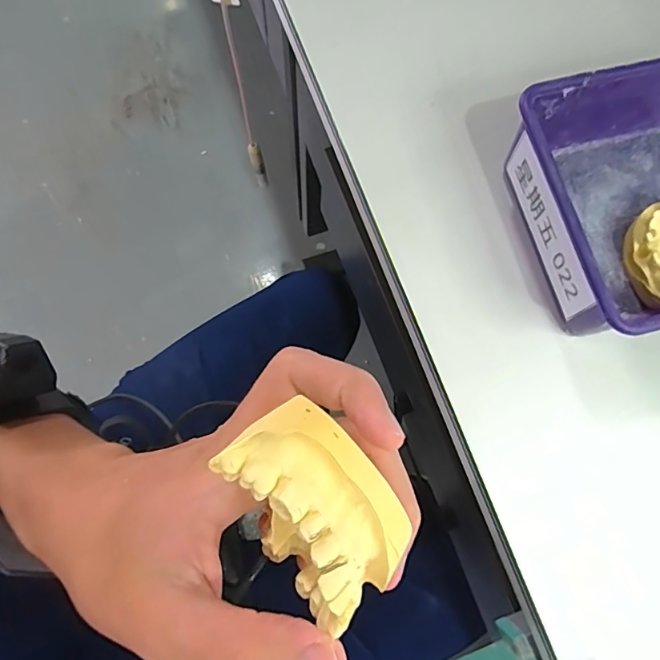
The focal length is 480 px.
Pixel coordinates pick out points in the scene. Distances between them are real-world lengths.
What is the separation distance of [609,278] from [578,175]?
77mm

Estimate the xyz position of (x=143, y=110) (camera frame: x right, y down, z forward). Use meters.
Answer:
(-0.505, -0.596, 1.311)

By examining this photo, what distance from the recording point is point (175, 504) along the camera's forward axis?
0.156 metres

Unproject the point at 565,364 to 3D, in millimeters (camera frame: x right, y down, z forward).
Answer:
(153, 23, 314)

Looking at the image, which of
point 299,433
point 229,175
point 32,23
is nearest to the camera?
point 299,433

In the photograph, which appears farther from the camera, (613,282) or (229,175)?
(229,175)

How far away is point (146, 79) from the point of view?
1.371 meters

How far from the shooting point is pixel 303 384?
0.154m

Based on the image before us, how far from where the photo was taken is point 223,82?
127.0 centimetres

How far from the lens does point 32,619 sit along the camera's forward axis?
0.253 m

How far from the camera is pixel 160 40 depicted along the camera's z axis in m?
1.418

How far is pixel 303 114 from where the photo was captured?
0.548m

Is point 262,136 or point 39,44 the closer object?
point 262,136

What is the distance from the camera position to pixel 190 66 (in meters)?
1.342

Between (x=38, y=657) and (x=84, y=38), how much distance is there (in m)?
1.680

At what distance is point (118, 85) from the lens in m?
1.469

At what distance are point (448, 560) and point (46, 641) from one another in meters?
0.410

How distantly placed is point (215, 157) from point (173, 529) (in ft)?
4.156

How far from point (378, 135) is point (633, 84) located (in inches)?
6.32

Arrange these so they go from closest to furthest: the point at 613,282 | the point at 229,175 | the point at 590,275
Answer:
the point at 590,275 < the point at 613,282 < the point at 229,175

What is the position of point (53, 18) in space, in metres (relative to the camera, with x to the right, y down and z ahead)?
(-0.818, -0.920, 1.429)

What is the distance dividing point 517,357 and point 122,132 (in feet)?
4.414

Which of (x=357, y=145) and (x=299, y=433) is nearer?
(x=299, y=433)
